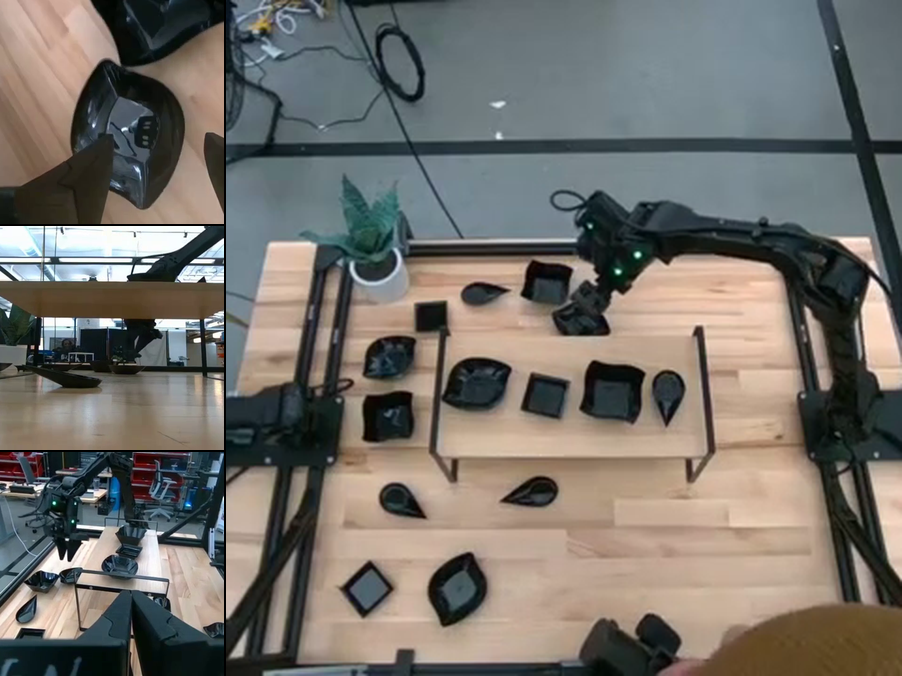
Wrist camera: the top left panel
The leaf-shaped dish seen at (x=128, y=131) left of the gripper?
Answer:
Yes.
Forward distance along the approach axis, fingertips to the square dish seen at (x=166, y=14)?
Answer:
Close to 88 mm.
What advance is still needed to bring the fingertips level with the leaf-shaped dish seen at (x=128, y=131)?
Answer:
44 mm from the fingertips.
